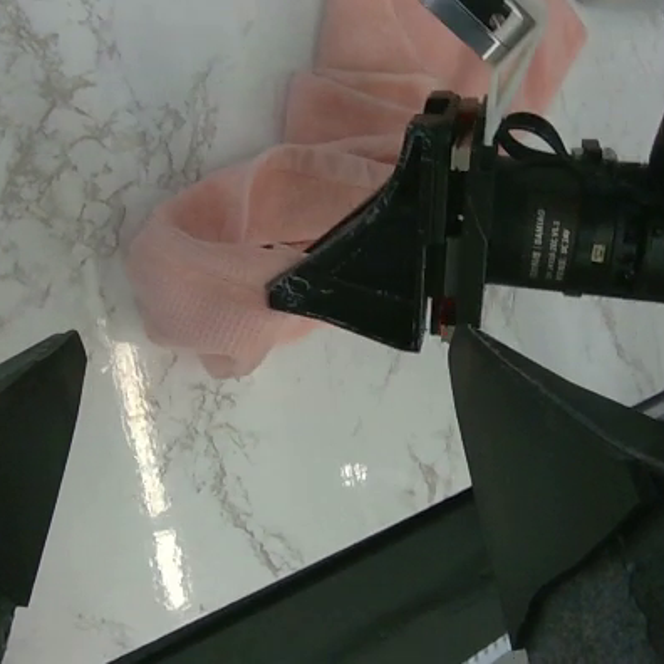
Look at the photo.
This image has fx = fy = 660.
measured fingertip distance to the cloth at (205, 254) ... 198 mm
